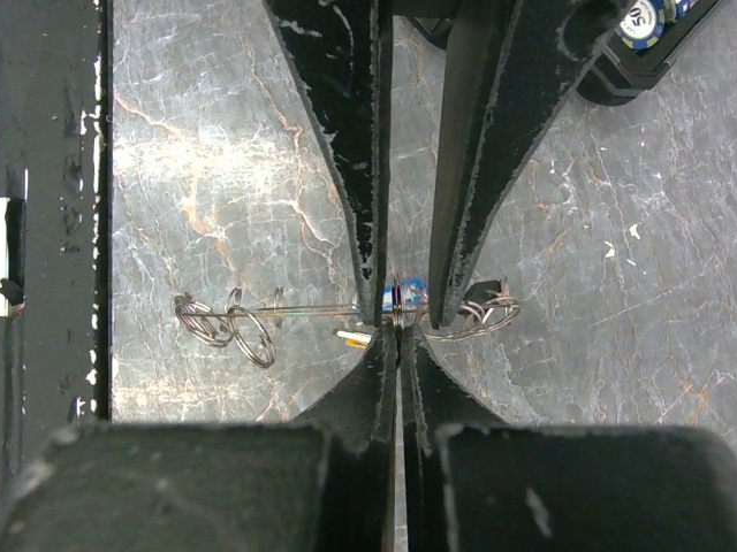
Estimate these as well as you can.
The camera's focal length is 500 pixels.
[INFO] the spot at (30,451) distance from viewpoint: 30.4 cm.
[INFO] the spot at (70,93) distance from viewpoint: 31.1 cm.
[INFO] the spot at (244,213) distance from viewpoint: 32.0 cm.
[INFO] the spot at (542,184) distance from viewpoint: 33.9 cm.
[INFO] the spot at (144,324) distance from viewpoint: 31.3 cm.
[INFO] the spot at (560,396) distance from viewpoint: 33.7 cm.
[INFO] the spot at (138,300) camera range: 31.3 cm.
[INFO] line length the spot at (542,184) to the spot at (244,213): 20.2 cm.
